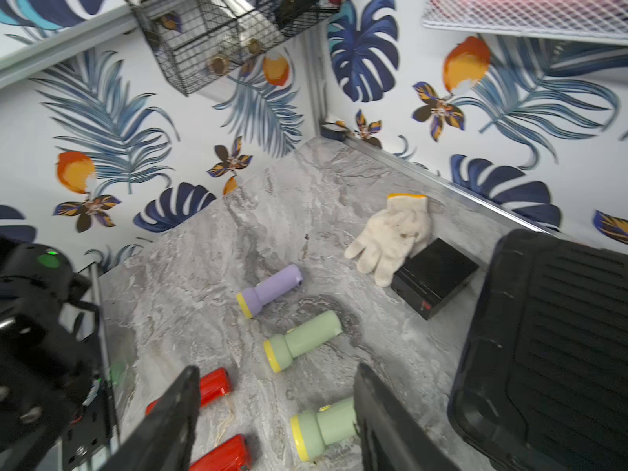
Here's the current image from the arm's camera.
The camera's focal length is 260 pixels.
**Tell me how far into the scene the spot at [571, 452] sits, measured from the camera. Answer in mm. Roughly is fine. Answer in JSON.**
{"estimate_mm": 274}

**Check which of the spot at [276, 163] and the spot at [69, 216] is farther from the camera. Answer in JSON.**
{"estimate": "spot at [276, 163]"}

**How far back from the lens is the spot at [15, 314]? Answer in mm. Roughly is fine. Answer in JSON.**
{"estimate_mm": 118}

